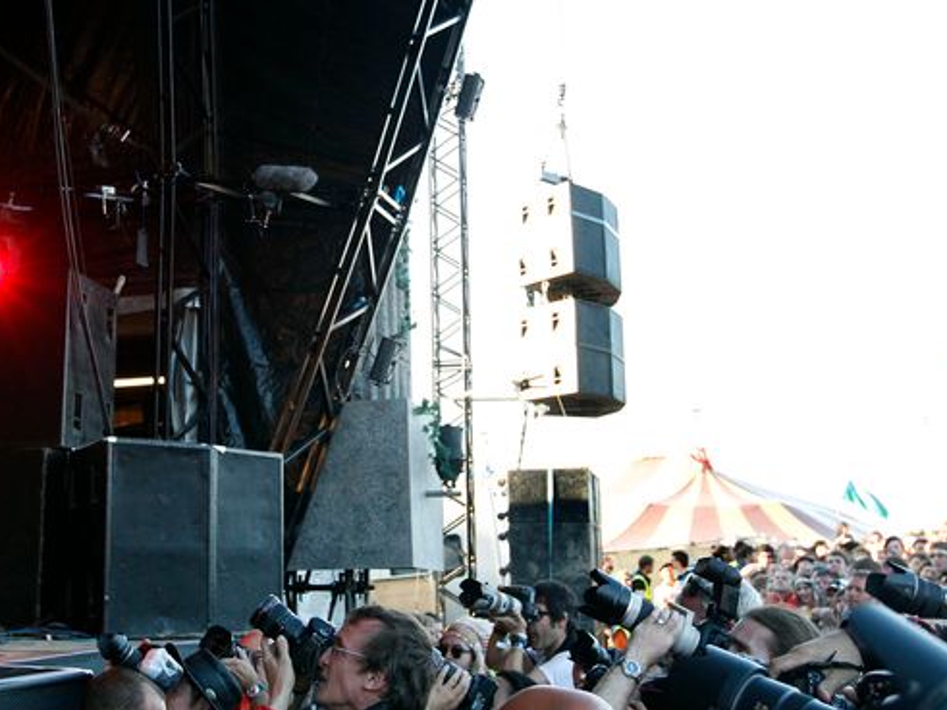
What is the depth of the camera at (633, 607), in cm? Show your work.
Edges: (586, 588), (700, 642)
Real span ~ 30.6 cm
Apparent span = sqrt((700 - 586)**2 + (642 - 588)**2) = 126 px
Focal length ~ 1140 px
Distance = focal length * real span / apparent span = 1140 * 30.6 / 126 = 276.9 cm
